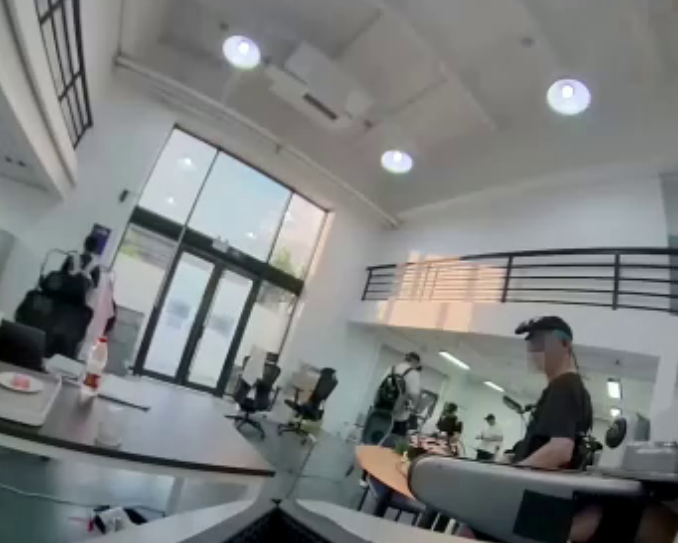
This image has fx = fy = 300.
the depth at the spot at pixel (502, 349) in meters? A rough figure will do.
4.2m.
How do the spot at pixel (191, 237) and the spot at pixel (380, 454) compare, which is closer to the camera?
The spot at pixel (380, 454).
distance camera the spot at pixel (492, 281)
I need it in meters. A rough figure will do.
4.5m.
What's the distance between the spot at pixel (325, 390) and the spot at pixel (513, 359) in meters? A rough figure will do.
2.9m.
